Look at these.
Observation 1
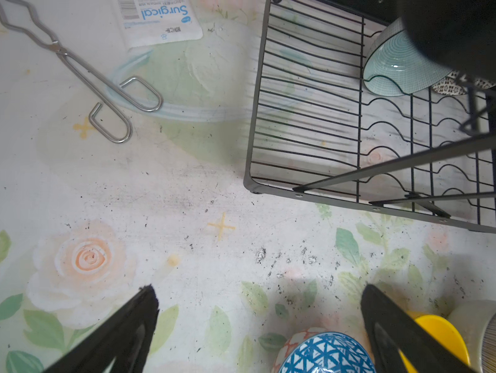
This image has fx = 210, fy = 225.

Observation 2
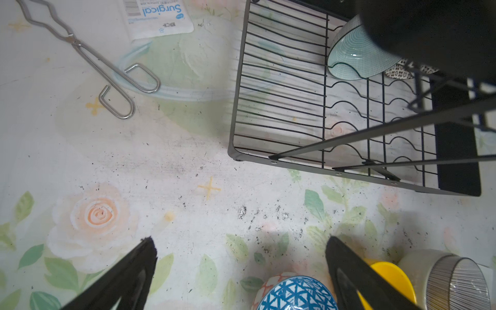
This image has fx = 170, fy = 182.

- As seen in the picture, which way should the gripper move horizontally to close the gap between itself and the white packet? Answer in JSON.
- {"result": "left"}
